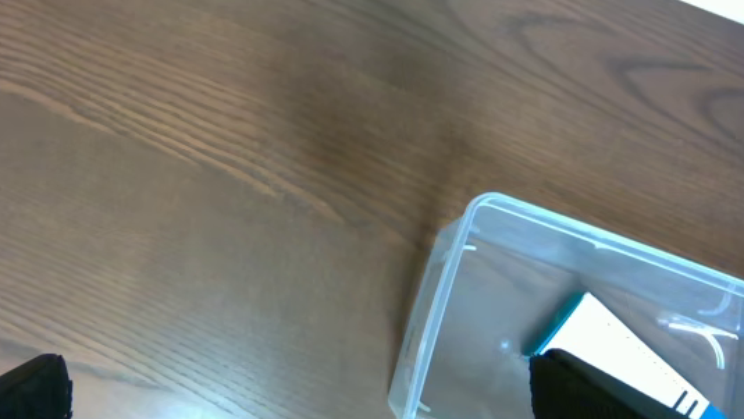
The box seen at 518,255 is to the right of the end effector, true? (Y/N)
Y.
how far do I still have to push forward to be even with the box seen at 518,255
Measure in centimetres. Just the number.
27.6
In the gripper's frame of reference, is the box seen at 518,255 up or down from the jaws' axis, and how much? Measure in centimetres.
14.1 down
